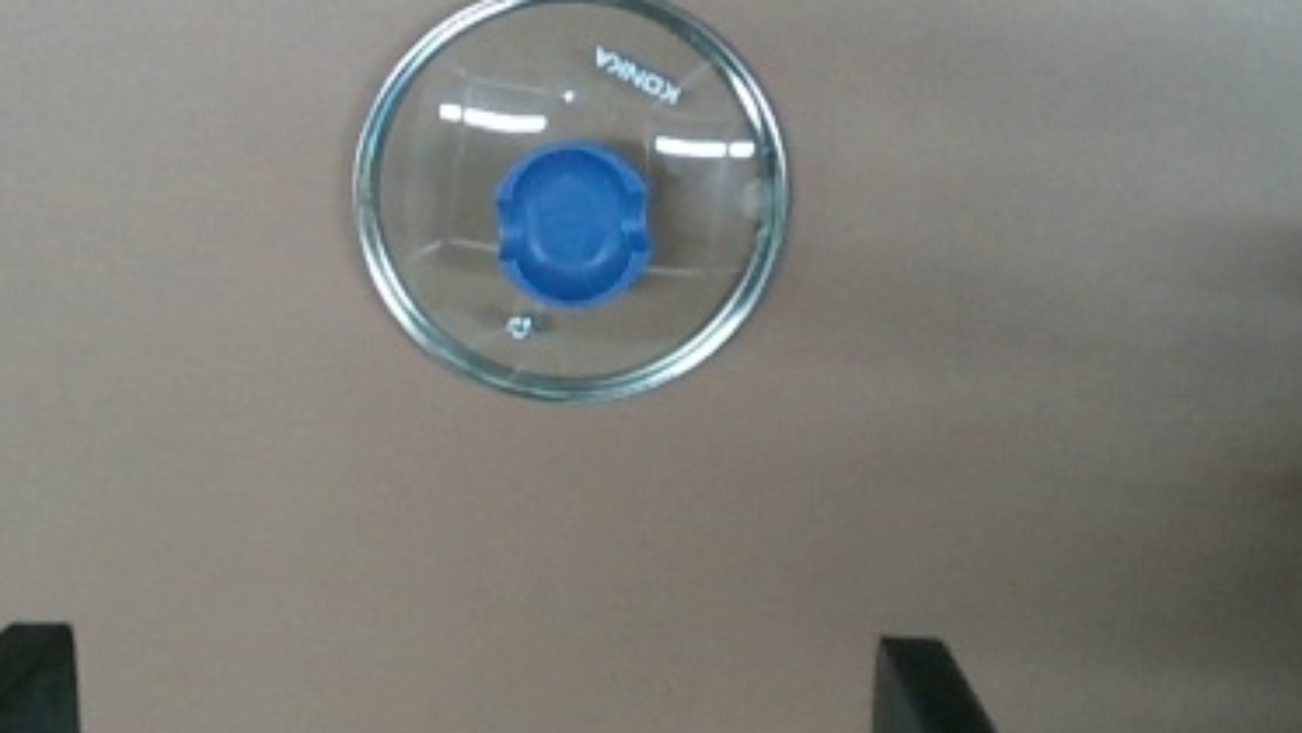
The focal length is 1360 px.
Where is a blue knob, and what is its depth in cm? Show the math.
Pixel: (570, 204)
Opposite edges: (574, 144), (574, 305)
Size in pixels = 305 - 144 = 161 px
True size: about 6.0 cm
Distance from the camera = focal length * true size / size in pixels = 1360 * 6.0 / 161 = 50.7 cm
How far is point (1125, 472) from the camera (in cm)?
58.0
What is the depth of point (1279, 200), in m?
0.553
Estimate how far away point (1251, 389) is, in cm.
57.2
